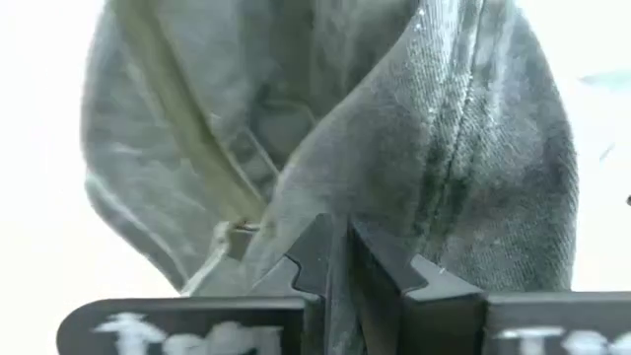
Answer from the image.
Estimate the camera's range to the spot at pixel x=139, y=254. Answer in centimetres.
22.5 cm
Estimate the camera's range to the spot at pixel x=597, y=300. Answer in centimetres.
3.5 cm
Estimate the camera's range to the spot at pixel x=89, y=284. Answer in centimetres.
22.3 cm
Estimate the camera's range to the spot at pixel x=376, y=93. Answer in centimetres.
9.0 cm
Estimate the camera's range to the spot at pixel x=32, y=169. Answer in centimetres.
21.5 cm
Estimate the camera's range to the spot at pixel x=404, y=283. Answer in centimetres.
6.3 cm
